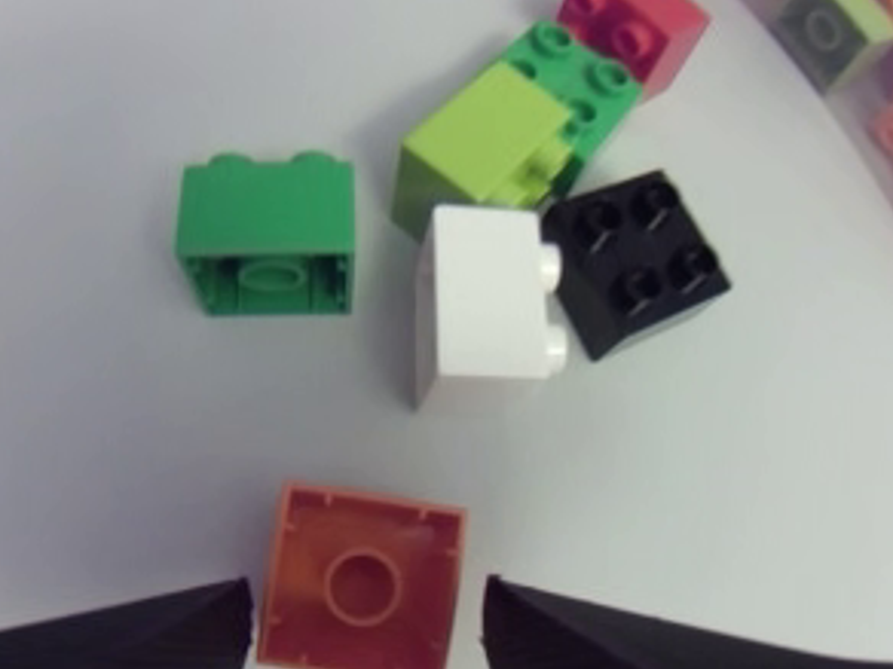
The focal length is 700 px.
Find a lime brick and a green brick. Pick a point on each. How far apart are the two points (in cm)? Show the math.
Lime brick: pixel (836, 25), depth: about 14.9 cm
Green brick: pixel (264, 239), depth: about 11.6 cm
Gap in the image plane: about 17.7 cm
Depth gap = 14.9 - 11.6 = 3.3 cm
Distance = sqrt(gap in the image plane^2 + depth gap^2) = sqrt(17.7^2 + 3.3^2) = 18.0 cm
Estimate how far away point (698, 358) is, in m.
0.150
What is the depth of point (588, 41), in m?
0.155
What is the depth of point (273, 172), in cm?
11.9
